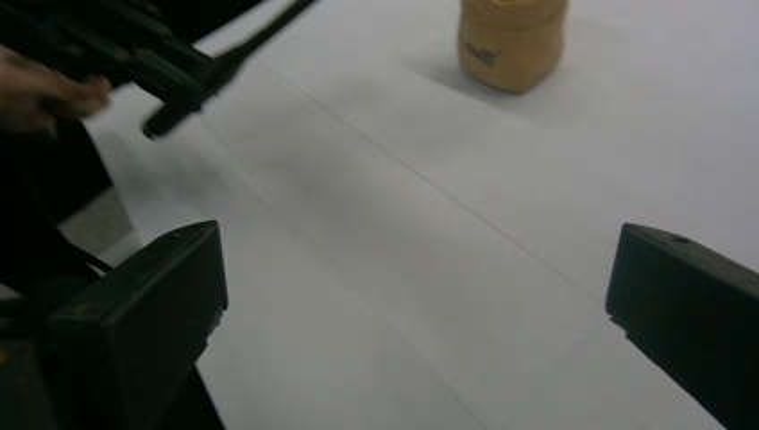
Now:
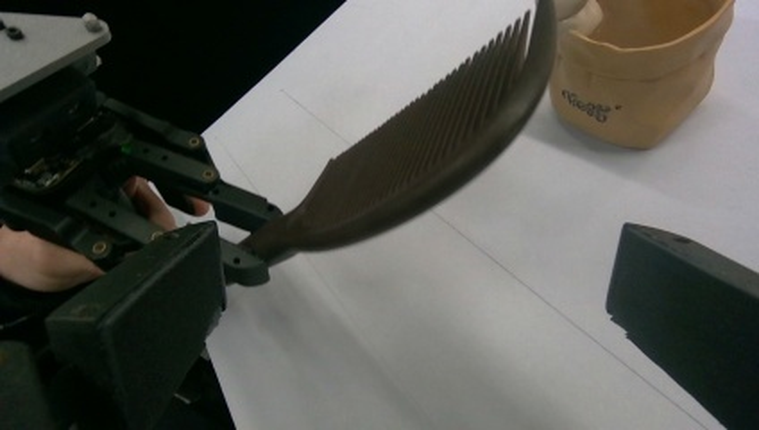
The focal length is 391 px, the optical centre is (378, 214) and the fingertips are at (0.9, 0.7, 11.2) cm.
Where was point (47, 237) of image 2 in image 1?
[21, 50]
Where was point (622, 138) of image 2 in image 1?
[502, 82]
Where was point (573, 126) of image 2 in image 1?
[472, 76]
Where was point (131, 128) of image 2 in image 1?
out of view
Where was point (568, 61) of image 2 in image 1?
[468, 16]
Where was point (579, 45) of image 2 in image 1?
[475, 1]
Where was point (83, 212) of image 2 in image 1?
[58, 23]
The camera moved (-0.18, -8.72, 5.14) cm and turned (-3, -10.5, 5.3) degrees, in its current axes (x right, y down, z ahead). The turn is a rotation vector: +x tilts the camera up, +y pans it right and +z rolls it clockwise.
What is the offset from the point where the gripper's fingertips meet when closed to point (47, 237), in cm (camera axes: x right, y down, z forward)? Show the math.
In image 1: (21, 50)
Lens distortion: small
Without the rotation = (21, 50) rotated by (3, 10.5, -5.3) degrees = (117, 77)
Shift in y = 77 − 237 = -160 px
Pixels from centre = 77 − 214 = -137 px
Depth = (focal length × move down − pixels from centre × move ahead) ÷ shift = (391 × (-8.72) − (-137) × 5.14) ÷ (-160) = (-3409.52 − (-704.18)) ÷ (-160) = -2705.34 ÷ (-160) = 16.9 cm
Right of the camera ≈ -14.5 cm
Down from the camera ≈ 1.0 cm
Offset = (right, down, depth) − fingertips = (-14.5, 1.0, 16.9) − (0.9, 0.7, 11.2) = (-15.4, 0.3, 5.7) cm
Would the fingertips close on that exact spot? no
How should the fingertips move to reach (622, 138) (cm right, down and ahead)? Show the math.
In image 1: (502, 82)
Lens distortion: small
Without the rotation = (502, 82) rotated by (3, 10.5, -5.3) degrees = (575, 32)
Shift in y = 32 − 138 = -106 px
Pixels from centre = 32 − 214 = -182 px
Depth = (focal length × move down − pixels from centre × move ahead) ÷ shift = (391 × (-8.72) − (-182) × 5.14) ÷ (-106) = (-3409.52 − (-935.48)) ÷ (-106) = -2474.04 ÷ (-106) = 23.3 cm
Right of the camera = (x − centre x) × depth ÷ focal length = (622 − 378) × 23.3 ÷ 391 = 14.5 cm
Down from the camera = (y − centre y) × depth ÷ focal length = (138 − 214) × 23.3 ÷ 391 = -4.5 cm
Offset = (right, down, depth) − fingertips = (14.5, -4.5, 23.3) − (0.9, 0.7, 11.2) = (13.6, -5.2, 12.1) cm
Would the fingertips close on that exact spot? no
